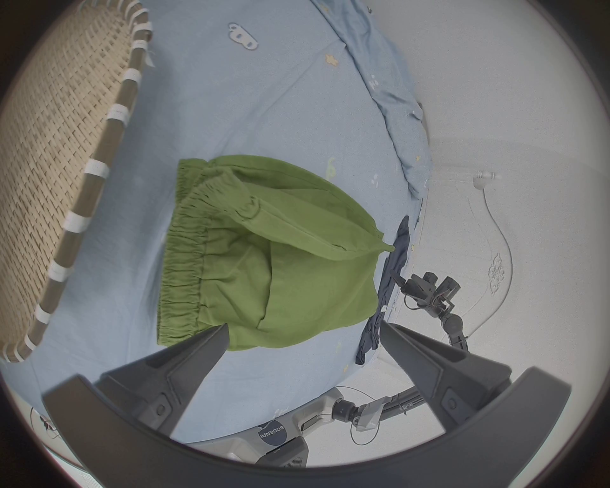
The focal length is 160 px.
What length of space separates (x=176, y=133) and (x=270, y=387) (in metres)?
0.42

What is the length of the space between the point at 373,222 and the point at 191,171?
353 mm

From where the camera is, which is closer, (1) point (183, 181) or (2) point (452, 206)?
(1) point (183, 181)

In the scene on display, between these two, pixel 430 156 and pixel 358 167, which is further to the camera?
pixel 430 156

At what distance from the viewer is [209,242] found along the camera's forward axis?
0.13 metres

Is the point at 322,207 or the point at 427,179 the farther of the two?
the point at 427,179

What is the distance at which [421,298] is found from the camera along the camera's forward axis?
380 mm

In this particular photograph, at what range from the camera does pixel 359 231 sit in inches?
10.77

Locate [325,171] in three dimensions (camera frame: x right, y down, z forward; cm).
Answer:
(3.4, -12.0, 25.8)

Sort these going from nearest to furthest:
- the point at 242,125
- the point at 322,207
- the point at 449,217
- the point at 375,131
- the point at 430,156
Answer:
the point at 242,125 → the point at 322,207 → the point at 375,131 → the point at 430,156 → the point at 449,217

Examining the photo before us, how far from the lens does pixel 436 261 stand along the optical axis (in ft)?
2.70

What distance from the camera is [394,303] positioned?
887 millimetres

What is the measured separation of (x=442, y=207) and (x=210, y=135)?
1.28m

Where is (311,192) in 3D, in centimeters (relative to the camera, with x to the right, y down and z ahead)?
(1.0, -7.2, 22.0)

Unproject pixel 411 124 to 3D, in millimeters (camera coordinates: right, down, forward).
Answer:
(389, -434, 449)

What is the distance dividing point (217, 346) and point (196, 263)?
0.08 m

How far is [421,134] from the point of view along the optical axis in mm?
524

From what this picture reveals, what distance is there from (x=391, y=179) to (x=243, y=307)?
564mm

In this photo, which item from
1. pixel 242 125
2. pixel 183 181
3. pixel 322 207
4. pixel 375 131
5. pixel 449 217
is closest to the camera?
pixel 183 181

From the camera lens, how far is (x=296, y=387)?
324 millimetres

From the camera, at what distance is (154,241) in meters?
0.11

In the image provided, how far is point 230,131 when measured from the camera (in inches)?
5.60

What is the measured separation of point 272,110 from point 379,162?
1.139 ft
